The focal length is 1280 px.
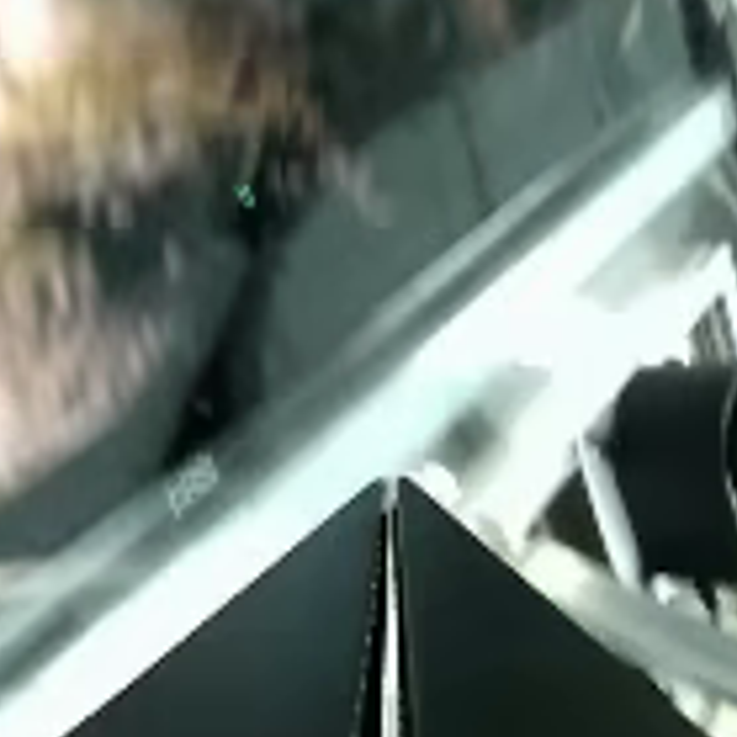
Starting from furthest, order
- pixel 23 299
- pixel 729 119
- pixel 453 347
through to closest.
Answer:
1. pixel 729 119
2. pixel 453 347
3. pixel 23 299

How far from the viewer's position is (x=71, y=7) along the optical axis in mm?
455

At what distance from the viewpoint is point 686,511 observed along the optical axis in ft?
2.423

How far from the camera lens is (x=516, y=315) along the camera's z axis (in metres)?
0.693

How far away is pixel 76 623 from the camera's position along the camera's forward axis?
46.7cm

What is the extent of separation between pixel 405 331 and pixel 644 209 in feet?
0.889

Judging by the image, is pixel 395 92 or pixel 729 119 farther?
pixel 729 119

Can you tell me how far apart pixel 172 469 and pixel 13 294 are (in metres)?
0.102

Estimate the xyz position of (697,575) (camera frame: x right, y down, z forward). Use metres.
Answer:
(0.199, 0.125, 0.772)

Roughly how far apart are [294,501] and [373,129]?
176 mm

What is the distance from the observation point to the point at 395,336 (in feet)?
1.994

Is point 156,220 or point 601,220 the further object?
point 601,220

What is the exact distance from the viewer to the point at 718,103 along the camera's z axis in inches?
35.50

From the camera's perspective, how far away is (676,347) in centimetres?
83.0

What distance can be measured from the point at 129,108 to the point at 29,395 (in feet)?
0.375

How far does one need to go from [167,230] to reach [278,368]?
0.276 ft

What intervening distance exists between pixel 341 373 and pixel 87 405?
14.3 centimetres

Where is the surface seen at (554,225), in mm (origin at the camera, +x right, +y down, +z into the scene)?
(106, -82, 722)

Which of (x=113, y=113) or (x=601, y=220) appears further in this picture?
(x=601, y=220)

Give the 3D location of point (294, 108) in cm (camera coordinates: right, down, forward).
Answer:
(-3.2, -11.2, 54.8)

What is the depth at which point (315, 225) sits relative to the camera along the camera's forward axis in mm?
561

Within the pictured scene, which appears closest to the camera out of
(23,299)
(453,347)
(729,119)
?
(23,299)

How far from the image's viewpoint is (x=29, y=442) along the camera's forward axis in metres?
0.449
